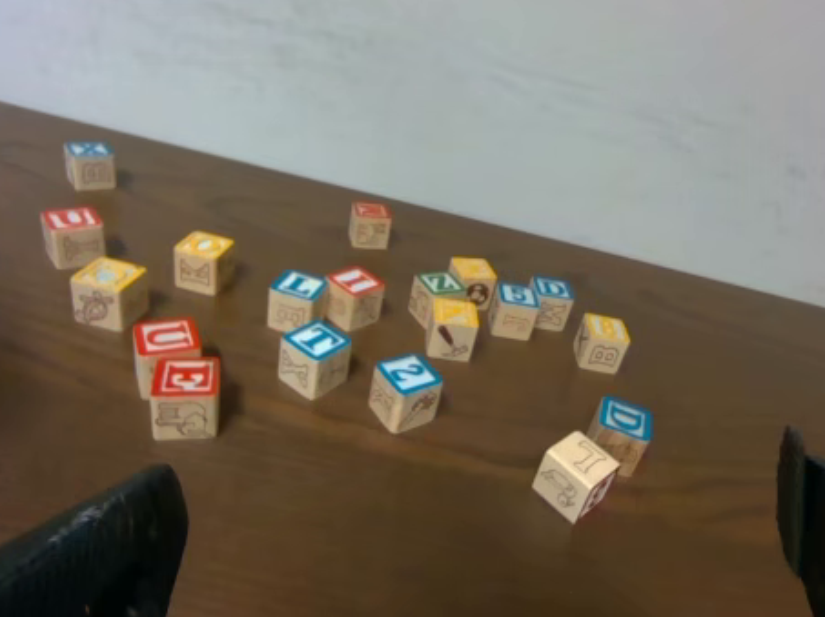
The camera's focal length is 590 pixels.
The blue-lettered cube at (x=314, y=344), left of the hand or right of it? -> left
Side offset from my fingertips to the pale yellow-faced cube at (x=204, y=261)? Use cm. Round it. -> left 18 centimetres
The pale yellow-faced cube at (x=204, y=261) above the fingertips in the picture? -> yes
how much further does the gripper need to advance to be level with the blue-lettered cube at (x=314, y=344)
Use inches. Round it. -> 9 inches
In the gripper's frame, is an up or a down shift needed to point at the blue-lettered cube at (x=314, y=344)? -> down
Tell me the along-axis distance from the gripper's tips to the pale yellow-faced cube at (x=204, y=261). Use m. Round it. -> 0.30 metres
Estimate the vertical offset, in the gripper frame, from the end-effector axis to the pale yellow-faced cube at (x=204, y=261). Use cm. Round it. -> down 7 centimetres
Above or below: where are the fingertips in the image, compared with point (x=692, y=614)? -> above
